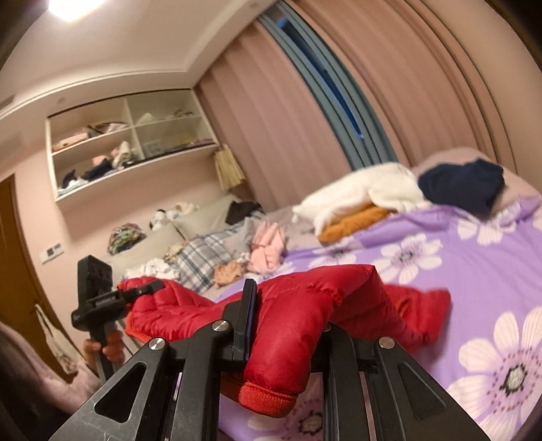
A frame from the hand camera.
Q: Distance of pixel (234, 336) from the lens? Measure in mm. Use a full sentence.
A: Seen from the camera, pixel (234, 336) lies at a depth of 73 mm.
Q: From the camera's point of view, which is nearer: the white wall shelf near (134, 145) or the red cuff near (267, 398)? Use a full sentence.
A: Between the white wall shelf near (134, 145) and the red cuff near (267, 398), the one that comes first in depth is the red cuff.
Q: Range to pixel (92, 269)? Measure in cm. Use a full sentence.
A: The z-distance from the camera to pixel (92, 269) is 25.4 cm.
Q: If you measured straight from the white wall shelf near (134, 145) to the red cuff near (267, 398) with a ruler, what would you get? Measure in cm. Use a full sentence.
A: In the real scene, the white wall shelf near (134, 145) and the red cuff near (267, 398) are separated by 187.1 cm, point to point.
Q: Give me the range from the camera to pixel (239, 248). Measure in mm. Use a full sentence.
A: In camera coordinates, pixel (239, 248) has a depth of 1065 mm.
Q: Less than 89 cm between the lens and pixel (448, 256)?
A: yep
